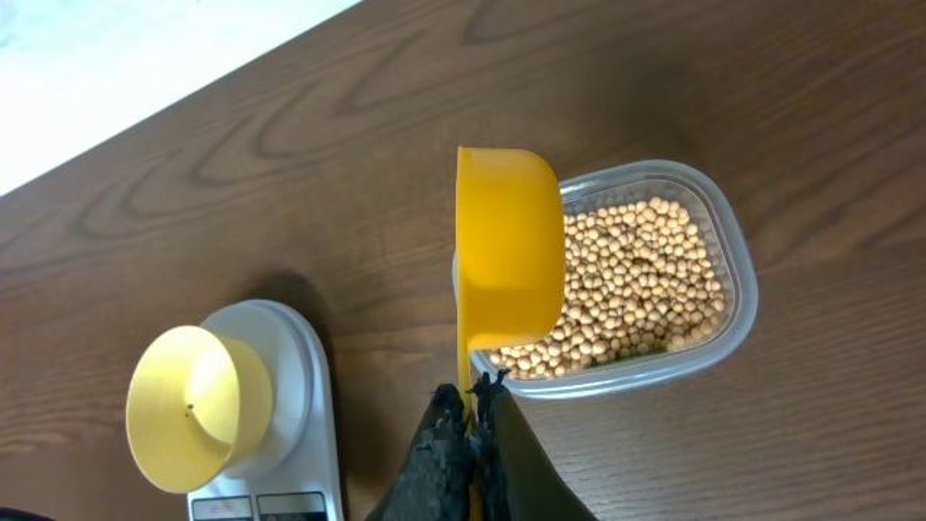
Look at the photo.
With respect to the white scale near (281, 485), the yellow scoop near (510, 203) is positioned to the right in the frame.
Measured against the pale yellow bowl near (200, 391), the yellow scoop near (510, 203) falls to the right in the image.
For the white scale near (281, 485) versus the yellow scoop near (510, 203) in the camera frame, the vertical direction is down.
